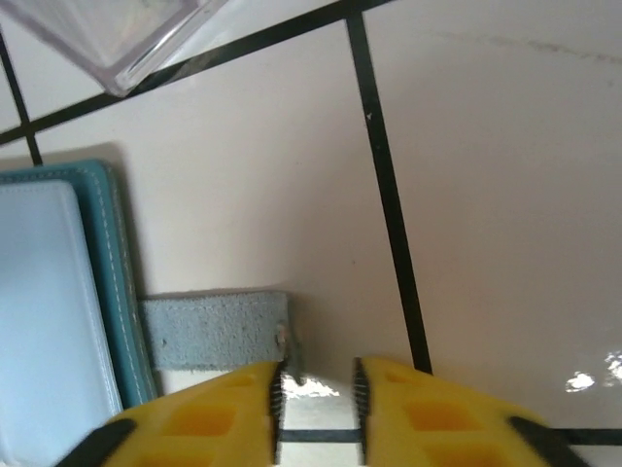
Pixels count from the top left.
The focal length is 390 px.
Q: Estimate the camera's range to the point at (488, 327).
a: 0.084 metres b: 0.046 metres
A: a
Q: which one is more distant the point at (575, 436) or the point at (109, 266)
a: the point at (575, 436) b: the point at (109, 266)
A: b
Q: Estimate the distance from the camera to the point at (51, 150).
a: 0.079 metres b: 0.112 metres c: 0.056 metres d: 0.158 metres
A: b
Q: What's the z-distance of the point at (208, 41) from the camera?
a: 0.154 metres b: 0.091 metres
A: b
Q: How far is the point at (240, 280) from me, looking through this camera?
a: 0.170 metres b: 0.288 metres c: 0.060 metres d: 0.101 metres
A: d
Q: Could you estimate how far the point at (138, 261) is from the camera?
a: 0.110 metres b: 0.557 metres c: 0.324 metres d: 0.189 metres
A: a
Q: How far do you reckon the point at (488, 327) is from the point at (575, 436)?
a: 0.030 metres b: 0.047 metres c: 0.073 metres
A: a
